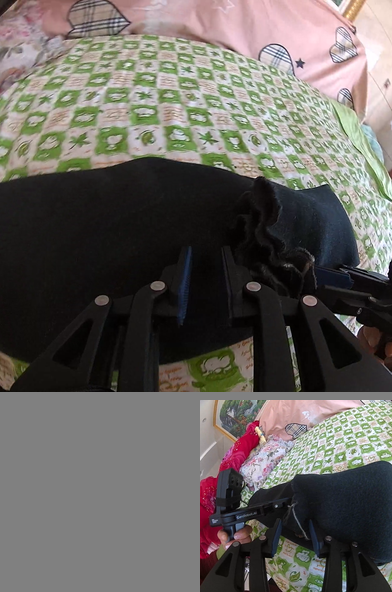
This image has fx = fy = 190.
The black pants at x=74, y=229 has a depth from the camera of 11 centimetres.
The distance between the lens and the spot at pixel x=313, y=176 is 27 centimetres.
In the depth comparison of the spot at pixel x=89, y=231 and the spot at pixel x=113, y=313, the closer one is the spot at pixel x=113, y=313.
